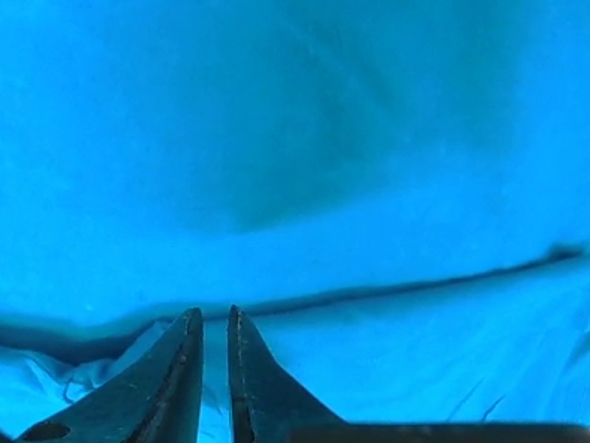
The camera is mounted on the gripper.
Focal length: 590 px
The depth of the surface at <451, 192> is 18.7 cm.
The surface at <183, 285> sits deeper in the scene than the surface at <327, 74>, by 2.6 cm.
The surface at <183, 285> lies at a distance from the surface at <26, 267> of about 4.6 cm.
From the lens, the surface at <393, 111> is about 16.4 cm away.
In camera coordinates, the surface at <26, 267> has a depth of 15.6 cm.
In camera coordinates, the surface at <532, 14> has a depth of 15.8 cm.
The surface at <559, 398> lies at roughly 27.0 cm from the camera.
